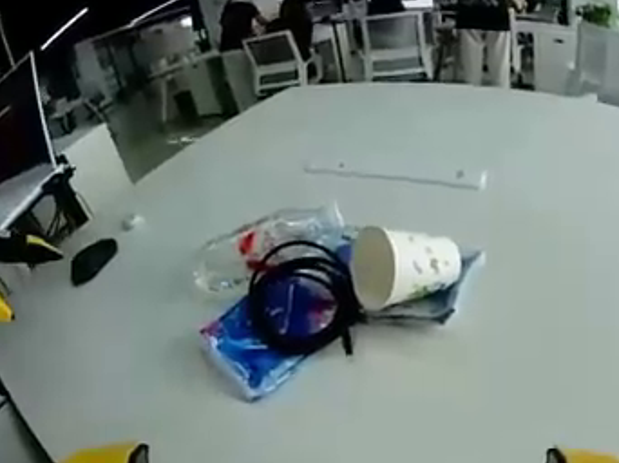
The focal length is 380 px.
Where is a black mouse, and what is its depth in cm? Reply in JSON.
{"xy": [96, 255], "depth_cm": 53.3}
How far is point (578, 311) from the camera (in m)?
0.32
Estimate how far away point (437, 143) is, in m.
0.64
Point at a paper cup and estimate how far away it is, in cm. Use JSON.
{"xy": [399, 266], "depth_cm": 29.2}
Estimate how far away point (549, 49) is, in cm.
211.9
